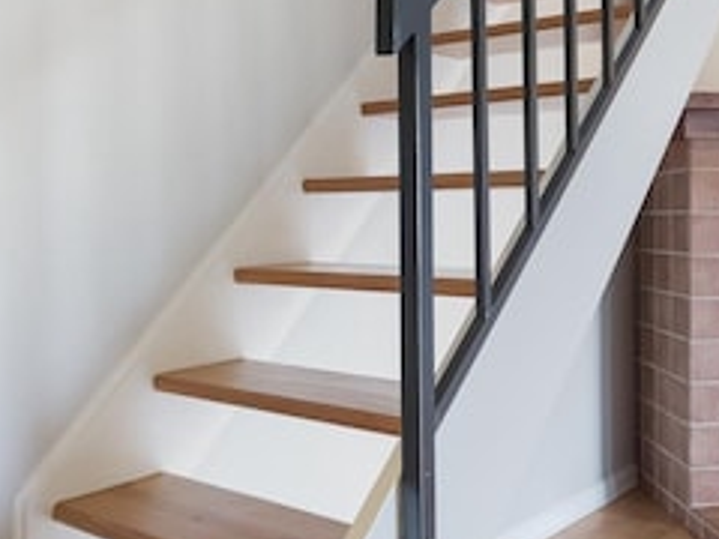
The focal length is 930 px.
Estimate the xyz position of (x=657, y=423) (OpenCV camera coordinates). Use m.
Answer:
(1.11, 0.57, 3.37)

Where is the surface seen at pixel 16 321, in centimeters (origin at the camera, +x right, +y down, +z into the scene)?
(-64, 10, 184)

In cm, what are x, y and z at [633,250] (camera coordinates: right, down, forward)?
(107, -8, 353)

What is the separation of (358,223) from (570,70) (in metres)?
0.92

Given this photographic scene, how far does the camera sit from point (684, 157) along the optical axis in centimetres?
307

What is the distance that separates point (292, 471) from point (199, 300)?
442 mm

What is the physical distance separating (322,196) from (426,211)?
111 centimetres

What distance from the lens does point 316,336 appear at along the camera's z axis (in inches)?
88.4

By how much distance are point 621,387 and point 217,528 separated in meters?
2.21

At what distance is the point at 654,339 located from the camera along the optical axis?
3.37 meters

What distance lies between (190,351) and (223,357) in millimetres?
95

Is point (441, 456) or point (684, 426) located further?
point (684, 426)

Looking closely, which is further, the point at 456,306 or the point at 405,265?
the point at 456,306

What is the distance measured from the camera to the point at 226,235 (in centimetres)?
216

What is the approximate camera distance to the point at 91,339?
1949 millimetres

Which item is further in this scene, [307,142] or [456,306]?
[307,142]

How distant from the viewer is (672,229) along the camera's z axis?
317 centimetres

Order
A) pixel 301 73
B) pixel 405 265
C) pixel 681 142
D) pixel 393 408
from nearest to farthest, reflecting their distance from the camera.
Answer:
pixel 405 265 < pixel 393 408 < pixel 301 73 < pixel 681 142

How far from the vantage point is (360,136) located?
2459 mm

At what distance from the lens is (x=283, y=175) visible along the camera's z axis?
2280mm

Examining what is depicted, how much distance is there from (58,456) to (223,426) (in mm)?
364

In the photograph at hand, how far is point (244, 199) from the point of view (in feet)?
7.26

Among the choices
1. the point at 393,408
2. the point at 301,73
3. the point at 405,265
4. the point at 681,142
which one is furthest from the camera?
the point at 681,142
